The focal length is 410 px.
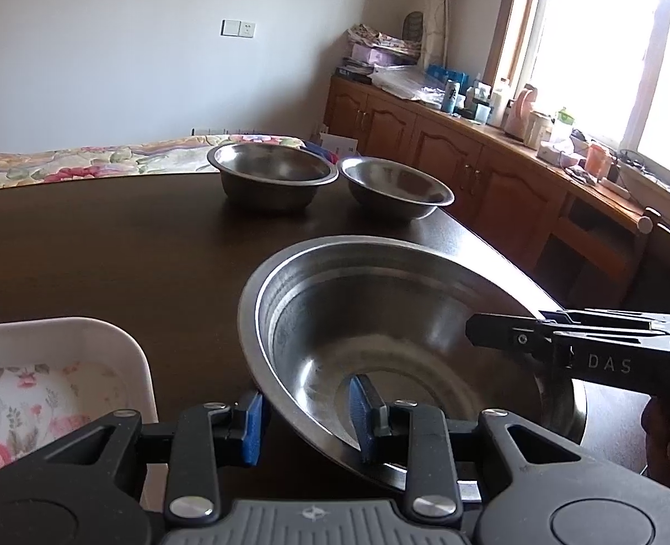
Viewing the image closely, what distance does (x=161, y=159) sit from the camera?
1172 mm

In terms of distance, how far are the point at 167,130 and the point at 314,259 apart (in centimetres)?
204.3

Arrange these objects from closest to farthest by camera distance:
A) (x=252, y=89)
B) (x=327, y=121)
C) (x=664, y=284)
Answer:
(x=664, y=284), (x=252, y=89), (x=327, y=121)

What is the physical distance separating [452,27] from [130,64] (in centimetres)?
164.1

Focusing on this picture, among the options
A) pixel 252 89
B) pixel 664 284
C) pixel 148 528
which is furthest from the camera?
pixel 252 89

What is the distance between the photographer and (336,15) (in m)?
1.989

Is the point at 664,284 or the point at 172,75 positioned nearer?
the point at 664,284

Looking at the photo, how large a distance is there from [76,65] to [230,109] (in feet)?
2.806

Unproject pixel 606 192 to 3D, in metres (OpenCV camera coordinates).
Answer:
(0.911, -0.277, 1.152)

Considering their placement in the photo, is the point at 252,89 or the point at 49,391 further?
the point at 252,89

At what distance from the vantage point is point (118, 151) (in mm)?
1181

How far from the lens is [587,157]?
1.290 metres

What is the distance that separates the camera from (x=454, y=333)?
0.232 meters

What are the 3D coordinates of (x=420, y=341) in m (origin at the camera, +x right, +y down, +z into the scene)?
(0.050, 0.040, 0.236)

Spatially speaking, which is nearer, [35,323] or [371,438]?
[371,438]

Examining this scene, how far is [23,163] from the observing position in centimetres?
98.7

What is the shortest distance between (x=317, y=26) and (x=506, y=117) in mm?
1123

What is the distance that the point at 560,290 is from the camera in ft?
4.408

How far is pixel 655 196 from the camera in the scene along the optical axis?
1150 mm

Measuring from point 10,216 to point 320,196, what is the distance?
0.327m

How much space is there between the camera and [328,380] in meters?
0.210

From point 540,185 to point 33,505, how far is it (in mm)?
1422

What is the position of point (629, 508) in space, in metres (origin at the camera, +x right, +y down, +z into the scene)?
(0.053, 0.040, 0.050)
